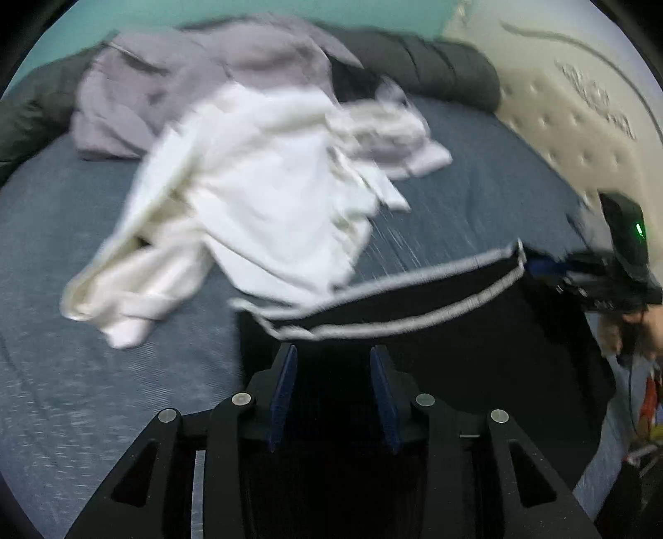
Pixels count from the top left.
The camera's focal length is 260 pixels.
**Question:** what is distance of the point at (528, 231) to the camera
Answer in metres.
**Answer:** 0.343 metres.

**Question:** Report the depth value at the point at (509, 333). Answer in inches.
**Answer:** 7.7 inches.

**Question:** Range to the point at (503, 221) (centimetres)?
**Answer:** 33.1 centimetres.

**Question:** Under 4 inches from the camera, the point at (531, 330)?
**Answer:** No.

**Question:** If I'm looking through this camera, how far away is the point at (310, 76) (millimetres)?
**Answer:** 270 millimetres.

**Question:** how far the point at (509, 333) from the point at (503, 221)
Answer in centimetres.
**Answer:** 22.4 centimetres.

